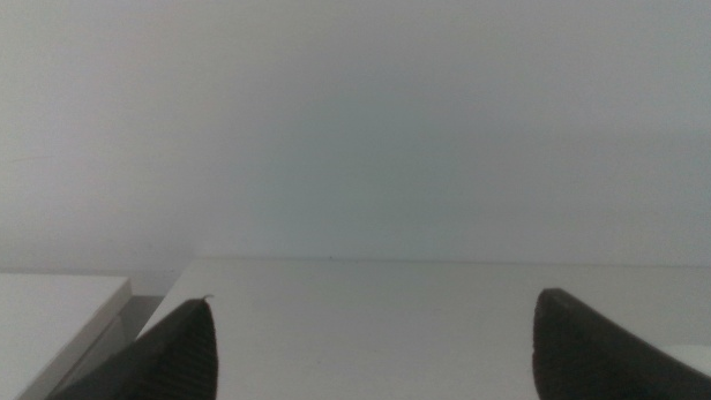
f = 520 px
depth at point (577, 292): 58cm
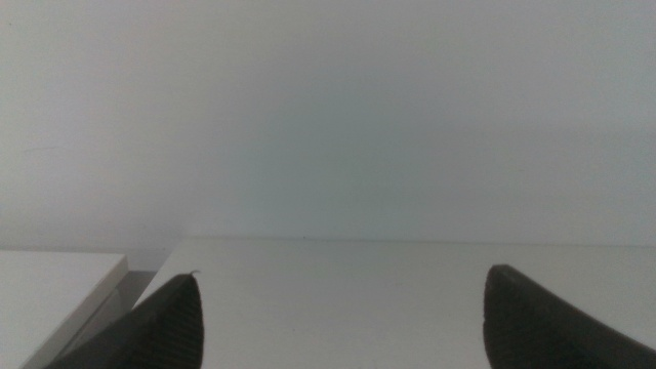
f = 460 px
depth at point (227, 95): 60cm
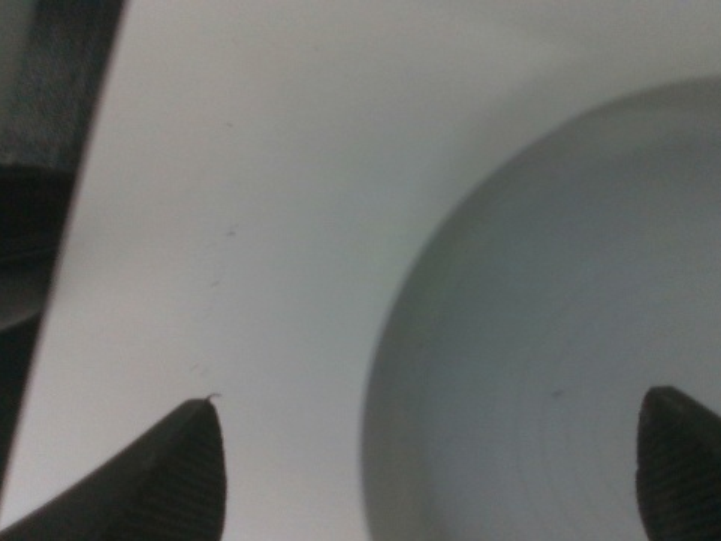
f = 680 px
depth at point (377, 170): 18cm
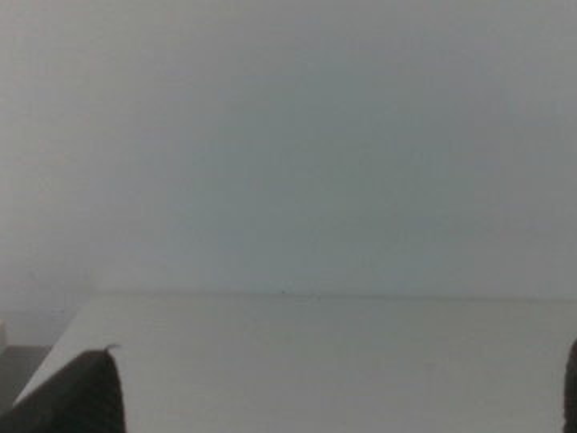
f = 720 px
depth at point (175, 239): 65cm
